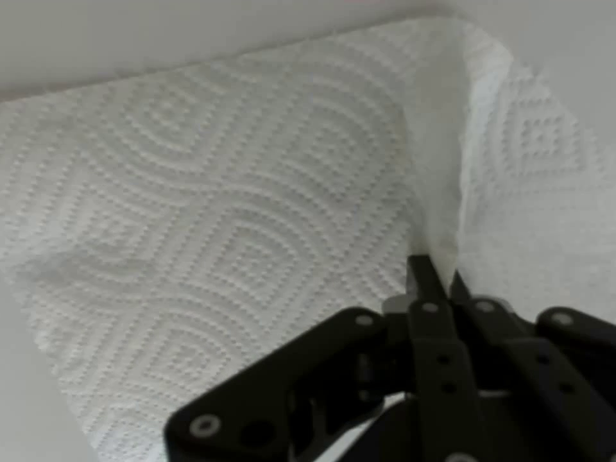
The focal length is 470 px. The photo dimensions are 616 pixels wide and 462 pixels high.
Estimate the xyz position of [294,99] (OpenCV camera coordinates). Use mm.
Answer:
(-4, -42, 150)

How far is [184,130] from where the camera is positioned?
0.514 ft

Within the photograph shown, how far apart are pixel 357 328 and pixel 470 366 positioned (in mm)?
30

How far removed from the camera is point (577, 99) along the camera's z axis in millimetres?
144

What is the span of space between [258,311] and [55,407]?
9.9cm

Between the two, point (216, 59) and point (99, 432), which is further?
point (99, 432)

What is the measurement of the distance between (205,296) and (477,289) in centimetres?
10.0

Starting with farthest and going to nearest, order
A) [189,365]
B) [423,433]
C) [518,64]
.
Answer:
[189,365] → [518,64] → [423,433]

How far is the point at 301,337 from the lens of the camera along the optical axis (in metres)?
0.11

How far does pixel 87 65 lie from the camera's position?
157 mm

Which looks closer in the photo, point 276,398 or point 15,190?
point 276,398

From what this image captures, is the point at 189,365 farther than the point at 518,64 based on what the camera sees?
Yes

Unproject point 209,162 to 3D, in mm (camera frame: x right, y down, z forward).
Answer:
(-32, -23, 159)

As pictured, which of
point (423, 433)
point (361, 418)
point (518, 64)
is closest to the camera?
point (423, 433)

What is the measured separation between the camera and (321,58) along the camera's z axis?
0.475ft

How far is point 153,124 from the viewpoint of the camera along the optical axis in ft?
0.51

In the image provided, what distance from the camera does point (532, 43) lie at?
0.462ft

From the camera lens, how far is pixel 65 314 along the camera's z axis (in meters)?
0.18

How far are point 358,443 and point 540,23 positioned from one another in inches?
5.17

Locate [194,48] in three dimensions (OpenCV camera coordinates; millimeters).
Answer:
(-35, -57, 152)

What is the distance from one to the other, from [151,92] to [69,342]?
10.2 centimetres

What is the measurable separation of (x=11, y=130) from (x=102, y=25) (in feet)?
0.15

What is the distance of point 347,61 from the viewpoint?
0.14m
